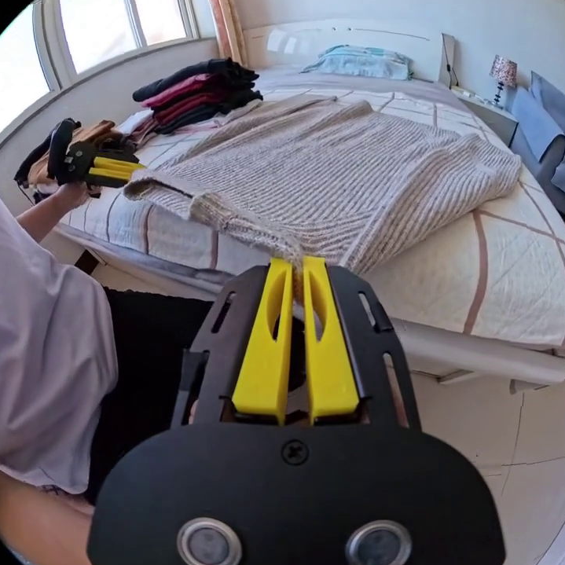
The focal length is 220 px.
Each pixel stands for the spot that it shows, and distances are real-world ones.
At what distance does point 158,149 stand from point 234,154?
393 millimetres

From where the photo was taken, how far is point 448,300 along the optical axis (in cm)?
21.2

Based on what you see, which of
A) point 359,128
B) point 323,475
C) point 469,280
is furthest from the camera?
point 359,128

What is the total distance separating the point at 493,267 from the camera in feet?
0.62

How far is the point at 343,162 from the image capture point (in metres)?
0.32

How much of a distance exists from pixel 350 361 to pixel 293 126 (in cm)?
53.5

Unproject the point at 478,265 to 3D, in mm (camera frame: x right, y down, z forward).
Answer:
(234, -22, 197)

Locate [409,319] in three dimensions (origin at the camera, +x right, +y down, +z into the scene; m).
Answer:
(0.153, 0.045, 0.237)

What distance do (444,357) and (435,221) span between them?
0.680 ft

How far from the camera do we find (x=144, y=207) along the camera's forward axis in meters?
0.39

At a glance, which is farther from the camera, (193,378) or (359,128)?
(359,128)

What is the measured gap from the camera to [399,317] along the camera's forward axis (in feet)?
0.79

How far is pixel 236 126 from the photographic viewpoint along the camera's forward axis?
1.466ft

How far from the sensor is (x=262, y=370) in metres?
0.07

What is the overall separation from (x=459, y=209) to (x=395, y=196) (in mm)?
99

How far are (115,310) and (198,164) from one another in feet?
1.04

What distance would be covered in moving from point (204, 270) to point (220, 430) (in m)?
0.34

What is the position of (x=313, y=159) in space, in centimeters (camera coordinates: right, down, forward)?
(4.9, -20.9, 33.9)

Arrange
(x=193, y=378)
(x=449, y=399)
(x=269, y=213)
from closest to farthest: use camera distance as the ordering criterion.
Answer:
(x=193, y=378), (x=269, y=213), (x=449, y=399)

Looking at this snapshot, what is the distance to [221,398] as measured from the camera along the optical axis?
62 millimetres

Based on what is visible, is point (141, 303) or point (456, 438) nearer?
point (141, 303)

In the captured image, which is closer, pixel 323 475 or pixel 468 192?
pixel 323 475

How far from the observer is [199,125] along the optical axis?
0.59 m
